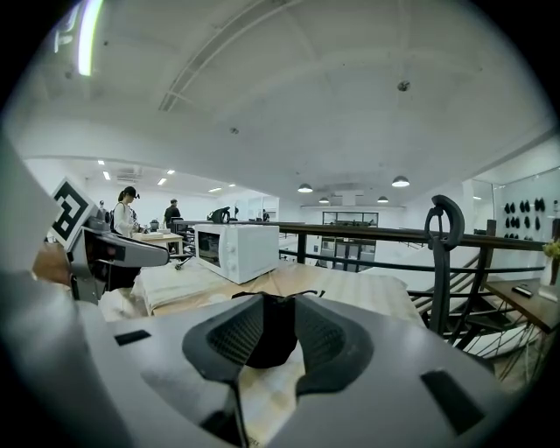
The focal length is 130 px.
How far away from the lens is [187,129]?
1931mm

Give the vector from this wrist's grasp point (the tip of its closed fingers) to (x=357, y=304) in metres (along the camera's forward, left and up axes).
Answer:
(0.288, -0.284, -0.214)

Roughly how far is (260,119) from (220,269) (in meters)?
3.108

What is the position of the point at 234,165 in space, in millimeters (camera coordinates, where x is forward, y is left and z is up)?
(3371, 1246, 1766)

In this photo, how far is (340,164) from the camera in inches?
152.51

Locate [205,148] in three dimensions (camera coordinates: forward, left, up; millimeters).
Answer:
(2479, 1681, 1826)

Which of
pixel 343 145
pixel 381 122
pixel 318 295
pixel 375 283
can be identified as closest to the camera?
pixel 318 295

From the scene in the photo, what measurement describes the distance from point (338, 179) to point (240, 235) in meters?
5.367

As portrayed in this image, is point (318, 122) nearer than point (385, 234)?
No

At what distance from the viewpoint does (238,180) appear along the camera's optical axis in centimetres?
393.8

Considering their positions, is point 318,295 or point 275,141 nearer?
point 318,295

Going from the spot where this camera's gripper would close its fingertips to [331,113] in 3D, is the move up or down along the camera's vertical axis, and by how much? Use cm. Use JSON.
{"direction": "up", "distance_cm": 250.0}

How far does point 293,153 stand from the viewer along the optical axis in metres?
3.580

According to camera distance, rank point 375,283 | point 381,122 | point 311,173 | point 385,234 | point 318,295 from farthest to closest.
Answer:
point 311,173 → point 381,122 → point 385,234 → point 375,283 → point 318,295

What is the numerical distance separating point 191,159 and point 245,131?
139.8 cm

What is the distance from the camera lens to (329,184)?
529.2 cm

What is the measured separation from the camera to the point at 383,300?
0.388m

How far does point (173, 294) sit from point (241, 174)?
13.049 feet

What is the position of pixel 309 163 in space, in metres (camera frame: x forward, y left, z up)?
(4.013, -0.971, 2.165)

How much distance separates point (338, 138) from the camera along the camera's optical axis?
111.11 inches

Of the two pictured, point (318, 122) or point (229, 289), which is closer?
point (229, 289)

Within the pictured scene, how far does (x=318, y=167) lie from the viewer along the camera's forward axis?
13.783 feet

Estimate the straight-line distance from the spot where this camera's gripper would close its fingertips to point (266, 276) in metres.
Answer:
0.565

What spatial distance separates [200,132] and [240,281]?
3102 millimetres

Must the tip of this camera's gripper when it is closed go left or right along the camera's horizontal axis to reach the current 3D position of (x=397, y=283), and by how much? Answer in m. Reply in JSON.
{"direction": "right", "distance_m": 0.592}

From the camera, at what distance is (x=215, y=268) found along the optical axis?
24.10 inches

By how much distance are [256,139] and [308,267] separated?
325.7cm
